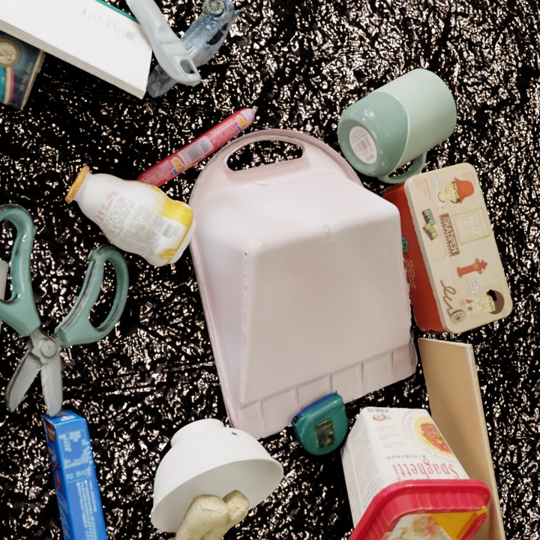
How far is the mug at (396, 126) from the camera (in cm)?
73.5
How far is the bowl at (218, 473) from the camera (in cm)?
60.6
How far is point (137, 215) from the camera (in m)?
0.57
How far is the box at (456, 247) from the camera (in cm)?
73.9
